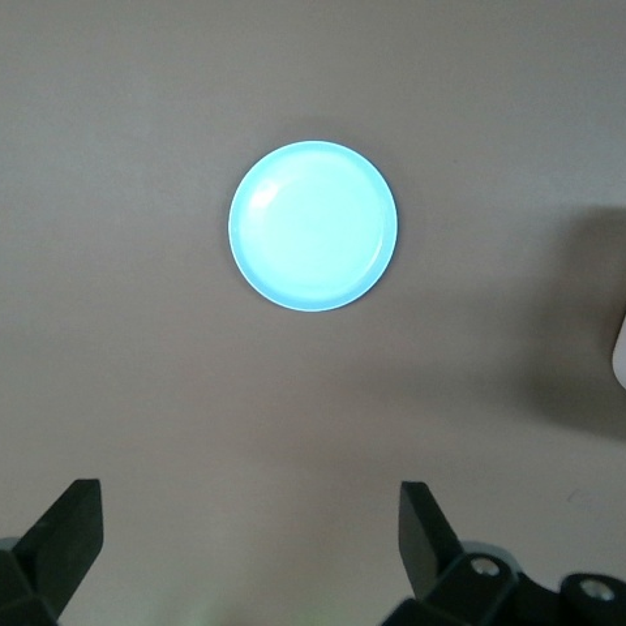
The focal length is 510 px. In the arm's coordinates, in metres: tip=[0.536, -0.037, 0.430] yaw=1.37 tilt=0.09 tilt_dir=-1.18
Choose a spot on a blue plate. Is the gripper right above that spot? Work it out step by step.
Blue plate: pixel (313, 211)
Spot straight below the gripper: (301, 320)
Gap right in the picture ≈ 0.016 m
Gap up in the picture ≈ 0.124 m
Picture right, in the arm's axes = (cos(yaw), sin(yaw)) = (cos(1.37), sin(1.37)) = (0.199, 0.980)
Picture up, in the arm's axes = (-sin(yaw), cos(yaw)) = (-0.980, 0.199)
Move = gap right × picture right + gap up × picture up = 0.016 × (0.199, 0.980) + 0.124 × (-0.980, 0.199) = (-0.118, 0.040) m
Target = tip + move = (0.536, -0.037) + (-0.118, 0.040) = (0.418, 0.003) m
Distance to move = √((-0.118)² + 0.040²) = 0.125 m
Lined up (within 0.02 m)? 0.125 ≥ 0.02, so no
